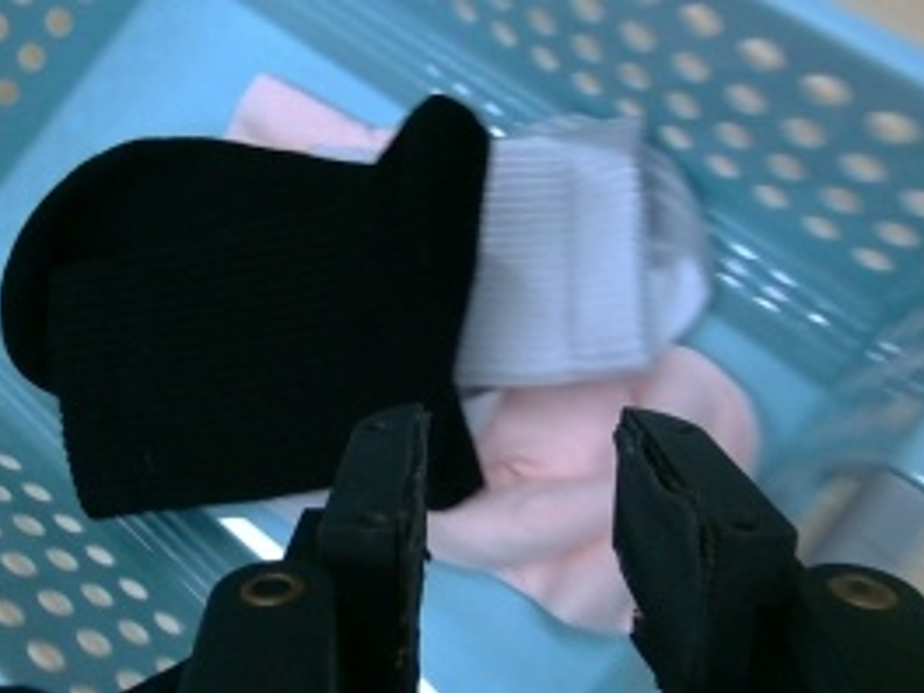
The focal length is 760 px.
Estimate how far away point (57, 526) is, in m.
0.221
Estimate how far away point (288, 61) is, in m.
0.255
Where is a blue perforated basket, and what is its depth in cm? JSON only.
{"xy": [915, 208], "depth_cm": 16.4}
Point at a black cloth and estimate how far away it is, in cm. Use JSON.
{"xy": [236, 281], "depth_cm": 21.0}
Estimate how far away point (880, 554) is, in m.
0.129
